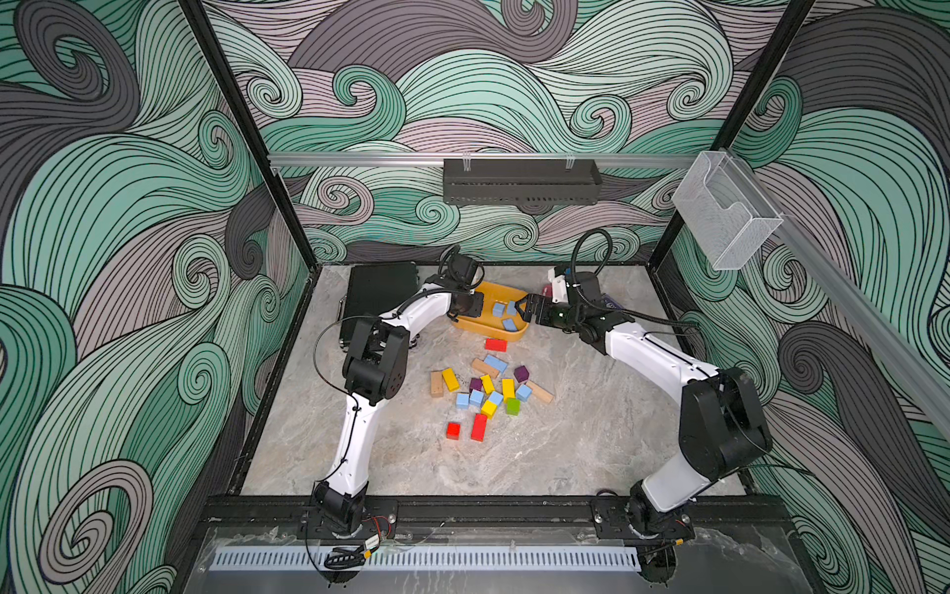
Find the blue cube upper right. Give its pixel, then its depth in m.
(524, 392), 0.912 m
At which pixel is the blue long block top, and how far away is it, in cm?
(496, 362), 98.0 cm
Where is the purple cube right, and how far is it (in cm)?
(521, 373), 96.4 cm
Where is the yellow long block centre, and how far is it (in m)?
(508, 388), 0.937 m
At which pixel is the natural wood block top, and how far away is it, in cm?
(479, 364), 98.3 cm
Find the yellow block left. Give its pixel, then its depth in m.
(449, 374), 0.961 m
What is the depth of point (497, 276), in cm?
120.6
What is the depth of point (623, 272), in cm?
122.2
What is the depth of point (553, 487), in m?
0.793
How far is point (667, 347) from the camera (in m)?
0.559
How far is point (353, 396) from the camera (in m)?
0.601
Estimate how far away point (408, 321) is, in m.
0.629
